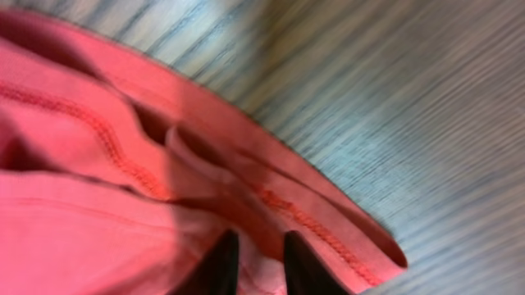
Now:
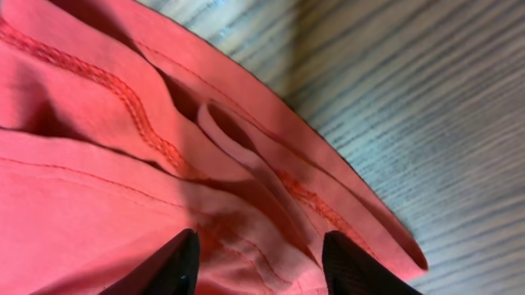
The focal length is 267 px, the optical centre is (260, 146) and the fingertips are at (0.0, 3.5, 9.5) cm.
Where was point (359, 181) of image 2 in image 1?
[332, 187]
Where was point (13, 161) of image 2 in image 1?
out of view
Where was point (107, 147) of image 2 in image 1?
[82, 175]
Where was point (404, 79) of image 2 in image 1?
[362, 88]
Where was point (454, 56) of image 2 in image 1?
[403, 64]
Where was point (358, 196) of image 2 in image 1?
[333, 201]
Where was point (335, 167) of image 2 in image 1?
[307, 176]
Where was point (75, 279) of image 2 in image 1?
out of view
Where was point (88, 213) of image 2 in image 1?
[69, 241]
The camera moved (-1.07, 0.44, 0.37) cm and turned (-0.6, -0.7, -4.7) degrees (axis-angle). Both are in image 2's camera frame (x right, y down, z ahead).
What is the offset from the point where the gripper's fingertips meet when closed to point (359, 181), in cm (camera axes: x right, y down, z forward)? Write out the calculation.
In image 1: (332, 187)
Lens distortion: small
Without the rotation = (332, 187) rotated by (0.6, 0.7, 4.7) degrees = (332, 190)
Parallax in x = 332 - 359 = -27 px
Pixels from centre = 332 - 260 = 72 px
Depth = (focal length * move right - pixels from centre * move ahead) / parallax = (267 * (-1.07) - 72 * 0.37) / (-27) = (-285.69 - 26.64) / (-27) = -312.33 / (-27) = 11.6 cm
Right of the camera = (x - centre x) * depth / focal length = (359 - 260) * 11.6 / 267 = 4.3 cm
Down from the camera = (y - centre y) * depth / focal length = (181 - 146) * 11.6 / 267 = 1.5 cm
From the fingertips = (right, down, depth) - fingertips = (4.3, 1.5, 11.6) - (0.0, 3.5, 9.5) = (4.3, -2.0, 2.1) cm
Would closing now pinch that exact spot? no
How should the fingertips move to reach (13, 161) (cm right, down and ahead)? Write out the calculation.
In image 1: out of view, so can't triangulate
Depth ~ 11.4 cm
Right of the camera ~ -10.7 cm
Down from the camera ~ 0.7 cm
From the fingertips = (right, down, depth) - fingertips = (-10.7, 0.7, 11.4) - (0.0, 3.5, 9.5) = (-10.7, -2.8, 1.9) cm
Would closing now pinch that exact spot? no
